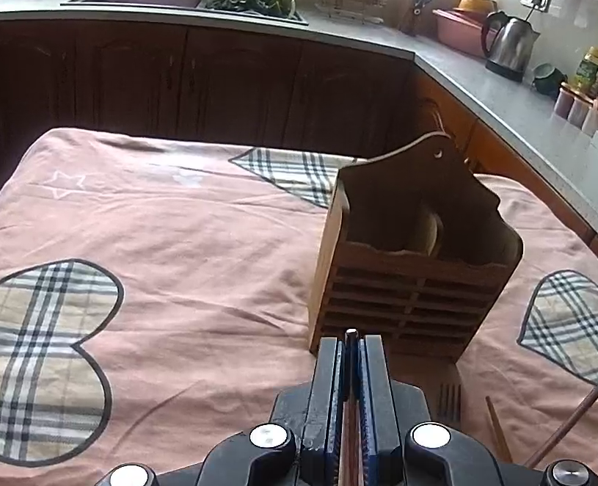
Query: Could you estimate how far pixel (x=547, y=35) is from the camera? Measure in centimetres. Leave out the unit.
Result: 138.1
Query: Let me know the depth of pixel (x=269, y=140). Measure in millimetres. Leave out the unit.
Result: 1462
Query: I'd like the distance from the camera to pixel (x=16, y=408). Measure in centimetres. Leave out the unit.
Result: 26.2
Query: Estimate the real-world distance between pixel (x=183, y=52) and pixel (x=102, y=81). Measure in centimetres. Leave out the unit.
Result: 27.0
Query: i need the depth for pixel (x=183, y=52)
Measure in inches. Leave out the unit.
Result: 48.6
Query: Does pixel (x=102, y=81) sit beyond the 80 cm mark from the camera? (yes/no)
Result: yes
